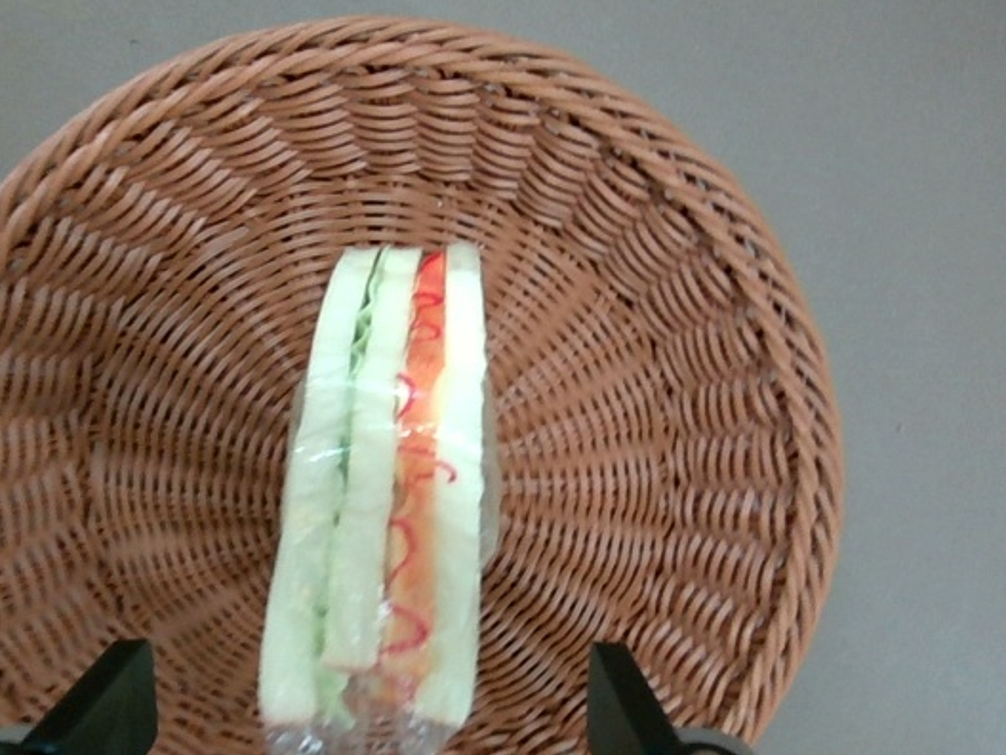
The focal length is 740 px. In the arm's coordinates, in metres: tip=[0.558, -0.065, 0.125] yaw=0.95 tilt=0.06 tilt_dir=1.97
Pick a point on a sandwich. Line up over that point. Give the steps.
Sandwich: at (383, 504)
Going straight down, the gripper lands at: (377, 654)
Offset right in the picture ≈ 0.001 m
Offset up in the picture ≈ 0.029 m
Picture right, in the arm's axes = (cos(yaw), sin(yaw)) = (cos(0.95), sin(0.95)) = (0.582, 0.813)
Picture up, in the arm's axes = (-sin(yaw), cos(yaw)) = (-0.813, 0.582)
Move = offset right × picture right + offset up × picture up = 0.001 × (0.582, 0.813) + 0.029 × (-0.813, 0.582) = (-0.023, 0.018) m
Target = tip + move = (0.558, -0.065) + (-0.023, 0.018) = (0.535, -0.047) m
Length of the move = √((-0.023)² + 0.018²) = 0.029 m
Lined up to begin with (within 0.02 m)? 0.029 ≥ 0.02, so no
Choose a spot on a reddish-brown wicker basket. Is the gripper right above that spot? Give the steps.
Reddish-brown wicker basket: at (67, 332)
Going straight down, the gripper lands at: (377, 654)
Offset right in the picture ≈ -0.106 m
Offset up in the picture ≈ 0.073 m
Picture right, in the arm's axes = (cos(yaw), sin(yaw)) = (cos(0.95), sin(0.95)) = (0.582, 0.813)
Picture up, in the arm's axes = (-sin(yaw), cos(yaw)) = (-0.813, 0.582)
Move = offset right × picture right + offset up × picture up = -0.106 × (0.582, 0.813) + 0.073 × (-0.813, 0.582) = (-0.121, -0.044) m
Target = tip + move = (0.558, -0.065) + (-0.121, -0.044) = (0.437, -0.109) m
Length of the move = √((-0.121)² + (-0.044)²) = 0.129 m
Lined up (within 0.02 m)? 0.129 ≥ 0.02, so no
